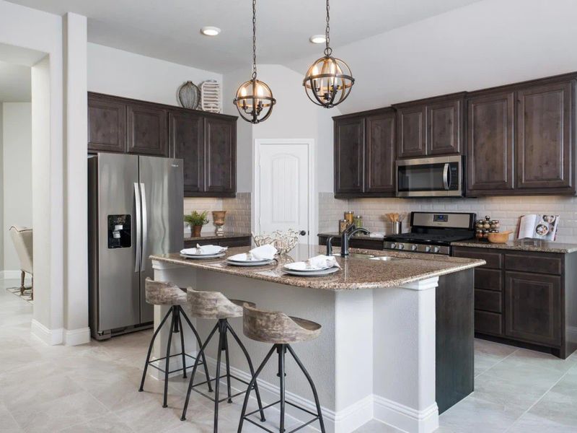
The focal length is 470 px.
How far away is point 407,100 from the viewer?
17.6 ft

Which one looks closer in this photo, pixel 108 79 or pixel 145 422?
pixel 145 422

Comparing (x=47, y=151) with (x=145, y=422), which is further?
(x=47, y=151)

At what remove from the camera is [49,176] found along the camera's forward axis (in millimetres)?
4272

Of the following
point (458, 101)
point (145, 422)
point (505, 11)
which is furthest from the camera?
point (458, 101)

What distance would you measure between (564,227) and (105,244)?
14.2 feet

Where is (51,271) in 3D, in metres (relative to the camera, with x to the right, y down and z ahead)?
(-2.17, 0.51, 4.25)

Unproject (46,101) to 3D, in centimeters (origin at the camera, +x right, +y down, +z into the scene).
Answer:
(-226, -107, 433)

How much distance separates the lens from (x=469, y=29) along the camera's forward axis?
4236 millimetres

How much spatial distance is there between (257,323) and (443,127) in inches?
138

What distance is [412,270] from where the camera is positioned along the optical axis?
2633 millimetres

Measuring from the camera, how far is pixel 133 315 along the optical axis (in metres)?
4.58

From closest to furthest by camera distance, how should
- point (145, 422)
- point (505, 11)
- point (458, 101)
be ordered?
1. point (145, 422)
2. point (505, 11)
3. point (458, 101)

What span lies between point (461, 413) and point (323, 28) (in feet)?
11.9

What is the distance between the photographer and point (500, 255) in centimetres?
425

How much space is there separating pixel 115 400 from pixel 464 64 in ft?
13.9

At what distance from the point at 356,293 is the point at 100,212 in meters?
2.74

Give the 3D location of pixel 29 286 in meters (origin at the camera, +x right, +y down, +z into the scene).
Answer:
(-3.88, 1.06, 6.97)

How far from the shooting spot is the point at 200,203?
6.14 meters

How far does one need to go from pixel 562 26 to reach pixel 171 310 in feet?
12.6

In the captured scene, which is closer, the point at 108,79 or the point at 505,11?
the point at 505,11

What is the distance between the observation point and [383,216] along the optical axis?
5.89 meters

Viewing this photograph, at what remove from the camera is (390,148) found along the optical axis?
17.9 ft
